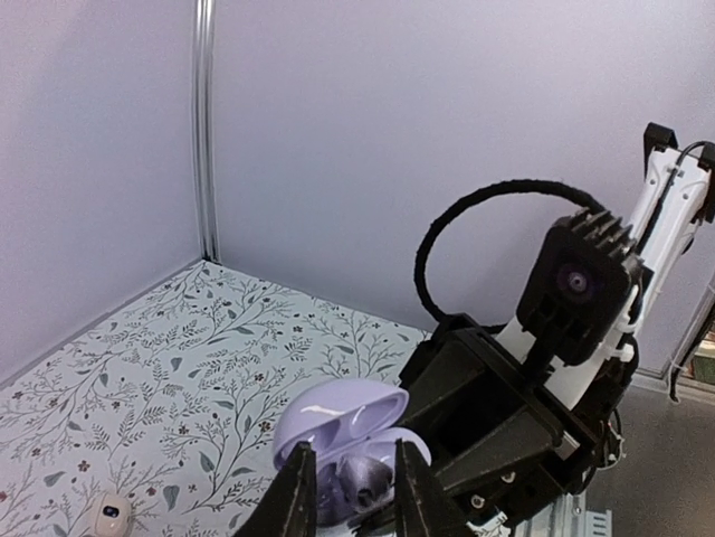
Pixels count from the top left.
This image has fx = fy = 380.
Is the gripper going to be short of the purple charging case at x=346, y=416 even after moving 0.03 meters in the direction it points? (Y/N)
N

